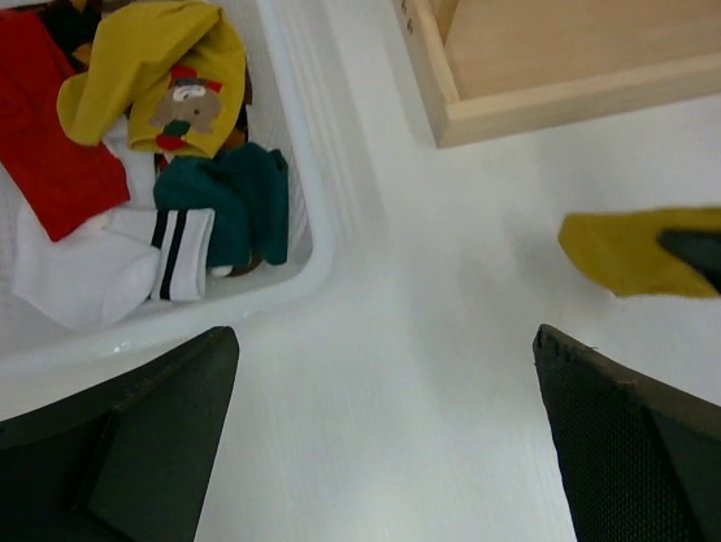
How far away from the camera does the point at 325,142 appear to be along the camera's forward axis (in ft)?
1.465

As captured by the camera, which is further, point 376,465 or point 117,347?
point 376,465

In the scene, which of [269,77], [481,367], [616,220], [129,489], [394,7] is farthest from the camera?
[394,7]

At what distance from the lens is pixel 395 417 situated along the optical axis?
0.393 m

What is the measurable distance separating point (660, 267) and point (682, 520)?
9.37 inches

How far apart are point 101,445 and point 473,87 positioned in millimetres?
449

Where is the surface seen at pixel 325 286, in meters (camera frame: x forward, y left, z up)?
(0.416, 0.028, -0.013)

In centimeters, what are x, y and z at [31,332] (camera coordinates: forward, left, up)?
(37.3, 23.9, -4.4)

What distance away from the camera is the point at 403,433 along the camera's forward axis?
0.391 meters

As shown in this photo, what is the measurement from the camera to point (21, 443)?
68 millimetres

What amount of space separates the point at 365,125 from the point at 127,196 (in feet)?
0.674

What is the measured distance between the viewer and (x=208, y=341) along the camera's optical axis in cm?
13.1

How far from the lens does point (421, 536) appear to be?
14.71 inches

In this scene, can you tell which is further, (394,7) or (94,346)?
(394,7)

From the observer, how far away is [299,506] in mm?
376

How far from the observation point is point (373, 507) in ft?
1.238

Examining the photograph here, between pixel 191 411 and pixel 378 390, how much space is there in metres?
0.292

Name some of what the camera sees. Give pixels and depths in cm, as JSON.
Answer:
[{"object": "basket", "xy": [321, 239], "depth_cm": 31.8}]
